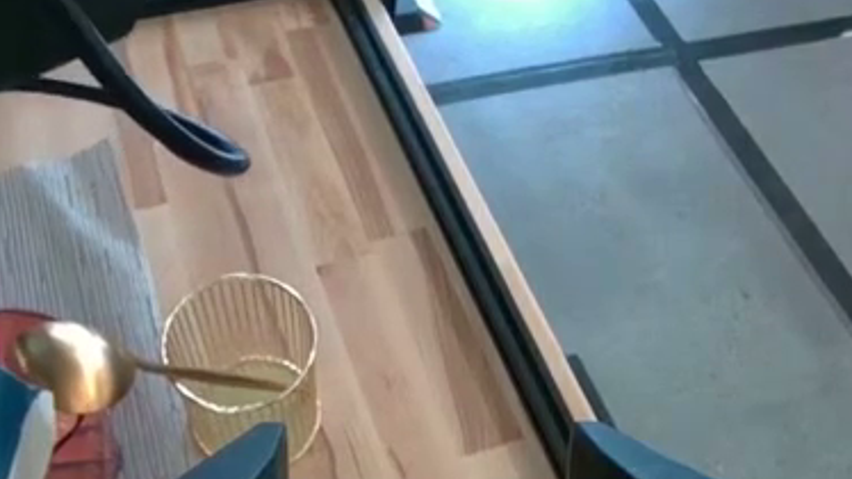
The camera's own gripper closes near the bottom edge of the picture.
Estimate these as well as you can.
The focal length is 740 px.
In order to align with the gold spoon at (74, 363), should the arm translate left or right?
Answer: To bring the tool in line with the gold spoon at (74, 363), nudge it left.
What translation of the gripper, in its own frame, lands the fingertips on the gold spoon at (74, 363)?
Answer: The hand-frame displacement from the fingertips to the gold spoon at (74, 363) is 13.9 cm left, 6.3 cm down and 19.3 cm forward.
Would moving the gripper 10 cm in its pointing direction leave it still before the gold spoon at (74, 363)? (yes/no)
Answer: Yes
